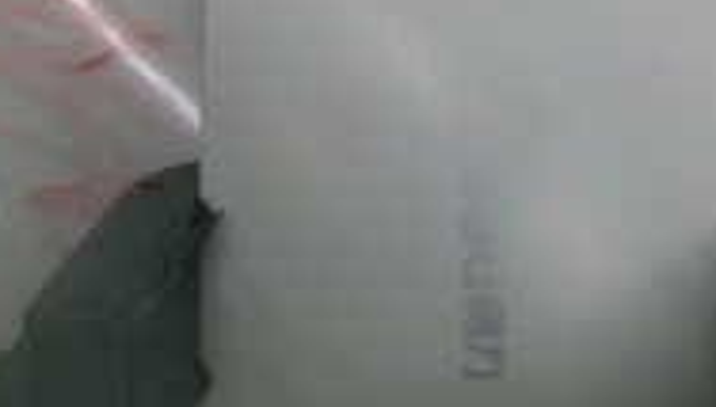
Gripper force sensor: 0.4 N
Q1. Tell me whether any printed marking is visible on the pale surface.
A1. Yes, there is.

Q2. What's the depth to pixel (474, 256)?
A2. 8.4 cm

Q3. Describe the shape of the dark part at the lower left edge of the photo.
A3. It is a blocky, angular shape with a sloping top edge.

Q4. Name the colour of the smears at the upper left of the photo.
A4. Red

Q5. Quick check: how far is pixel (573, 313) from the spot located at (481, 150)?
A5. 1.9 cm

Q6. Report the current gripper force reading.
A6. 0.4 N

